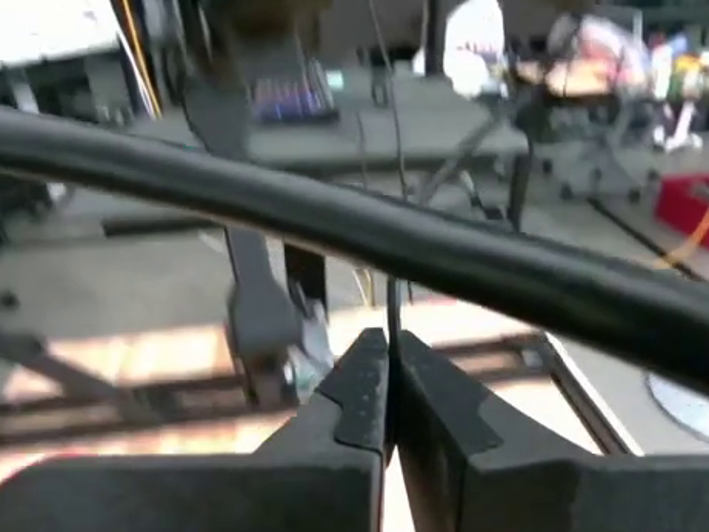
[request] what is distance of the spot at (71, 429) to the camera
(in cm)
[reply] around 57.9 centimeters
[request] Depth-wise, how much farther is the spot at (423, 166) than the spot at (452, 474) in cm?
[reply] around 76.2 centimeters
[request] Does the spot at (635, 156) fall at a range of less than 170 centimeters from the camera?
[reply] no
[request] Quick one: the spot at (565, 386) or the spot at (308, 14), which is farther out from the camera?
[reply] the spot at (565, 386)
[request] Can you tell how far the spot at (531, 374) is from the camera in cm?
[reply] around 64.7 centimeters
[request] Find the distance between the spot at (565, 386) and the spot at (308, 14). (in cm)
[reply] around 56.4 centimeters
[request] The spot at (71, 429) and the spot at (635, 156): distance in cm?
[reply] around 375.8 centimeters
